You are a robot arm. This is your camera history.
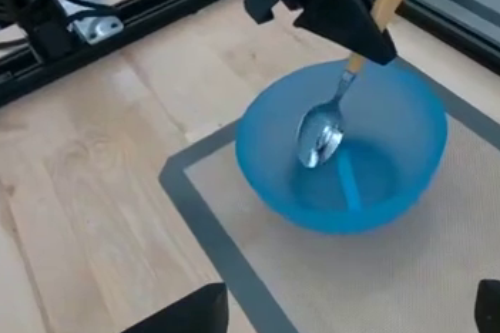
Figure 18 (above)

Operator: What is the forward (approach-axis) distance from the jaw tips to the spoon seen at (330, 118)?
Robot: I'd say 13.6 inches.
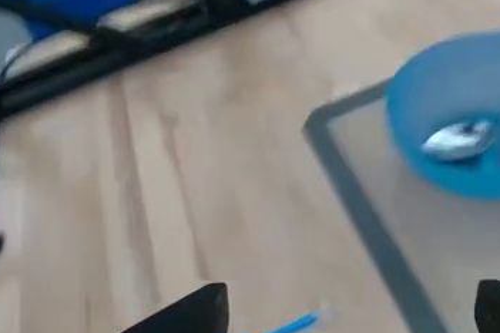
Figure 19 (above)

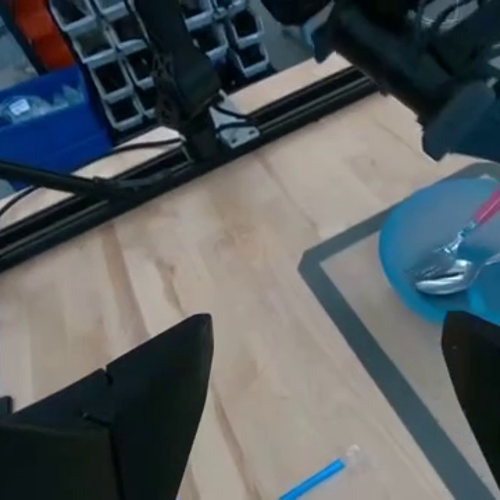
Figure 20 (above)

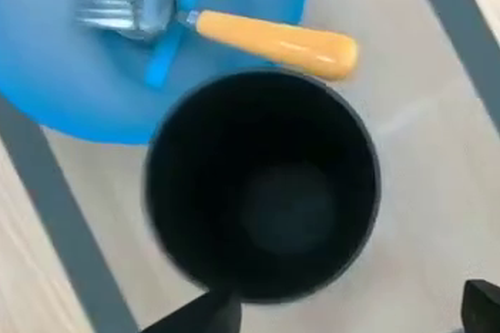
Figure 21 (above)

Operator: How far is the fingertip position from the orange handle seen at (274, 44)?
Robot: The gap is 4.9 inches.
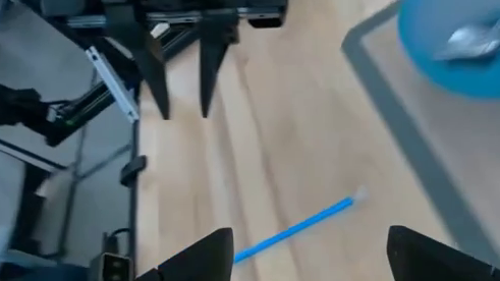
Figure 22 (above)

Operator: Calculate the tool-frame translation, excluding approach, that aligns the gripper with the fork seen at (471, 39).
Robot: 7.2 inches to the right and 3.0 inches up in the end effector's frame.
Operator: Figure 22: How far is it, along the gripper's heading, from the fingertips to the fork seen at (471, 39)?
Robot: About 10.2 inches, forward only.
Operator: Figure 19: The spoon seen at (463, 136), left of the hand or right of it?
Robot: Looks like right.
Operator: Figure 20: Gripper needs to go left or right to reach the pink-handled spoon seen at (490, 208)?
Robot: Hmm, right.
